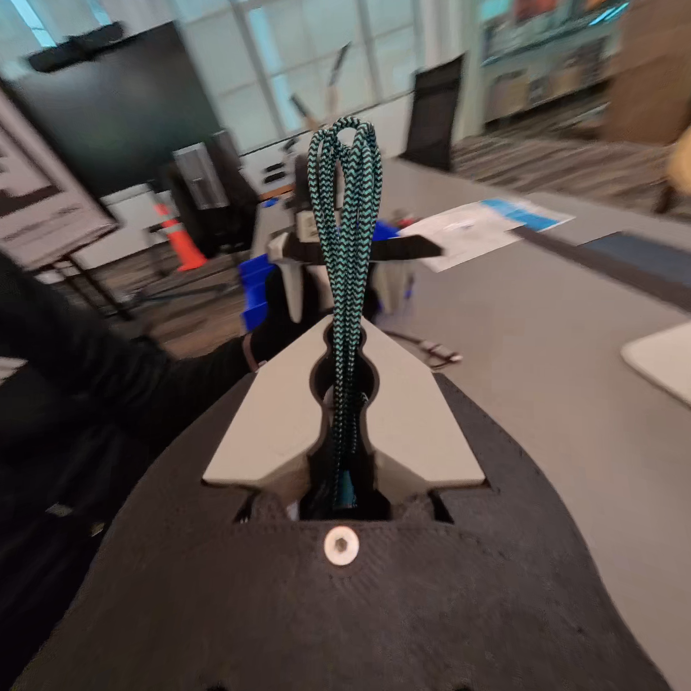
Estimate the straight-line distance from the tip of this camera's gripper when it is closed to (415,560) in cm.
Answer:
11.7

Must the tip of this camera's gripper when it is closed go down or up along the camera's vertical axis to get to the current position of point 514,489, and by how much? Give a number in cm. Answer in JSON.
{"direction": "down", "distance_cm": 4.6}

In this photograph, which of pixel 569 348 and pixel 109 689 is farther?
pixel 569 348

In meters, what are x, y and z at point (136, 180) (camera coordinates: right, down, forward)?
(-2.231, -1.766, 3.102)

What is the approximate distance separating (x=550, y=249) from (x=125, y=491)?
2.300ft

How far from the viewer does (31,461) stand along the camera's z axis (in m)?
0.263

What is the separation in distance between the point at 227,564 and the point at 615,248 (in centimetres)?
62.7

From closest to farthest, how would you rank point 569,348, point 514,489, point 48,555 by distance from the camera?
point 514,489 → point 48,555 → point 569,348

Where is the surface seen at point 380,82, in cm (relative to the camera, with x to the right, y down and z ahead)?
(50.8, -381.1, 419.6)

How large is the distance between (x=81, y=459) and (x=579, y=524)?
0.451 m

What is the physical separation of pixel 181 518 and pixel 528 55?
598.8 cm

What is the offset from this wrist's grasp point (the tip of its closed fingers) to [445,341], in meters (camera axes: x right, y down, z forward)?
(0.139, 0.010, 0.254)

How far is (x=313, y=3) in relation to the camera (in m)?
3.595

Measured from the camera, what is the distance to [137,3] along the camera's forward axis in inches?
124.58

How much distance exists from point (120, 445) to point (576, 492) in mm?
462

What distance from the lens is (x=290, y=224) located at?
1.162 meters

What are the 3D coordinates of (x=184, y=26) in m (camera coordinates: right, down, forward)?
(-1.919, -3.798, 3.455)

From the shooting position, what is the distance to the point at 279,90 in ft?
13.122

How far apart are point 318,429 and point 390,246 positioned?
0.567 feet

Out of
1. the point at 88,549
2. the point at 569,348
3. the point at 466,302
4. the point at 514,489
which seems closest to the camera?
the point at 514,489

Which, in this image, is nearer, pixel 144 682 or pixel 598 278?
pixel 144 682

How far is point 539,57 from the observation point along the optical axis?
152.95 inches

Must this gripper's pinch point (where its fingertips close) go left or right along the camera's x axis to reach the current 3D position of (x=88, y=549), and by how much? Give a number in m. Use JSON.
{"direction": "left", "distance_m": 0.237}

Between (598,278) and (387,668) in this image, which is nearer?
(387,668)

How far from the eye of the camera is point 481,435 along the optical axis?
0.074 m

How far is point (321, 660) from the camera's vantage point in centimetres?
3.8

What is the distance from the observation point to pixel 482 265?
1.711 ft
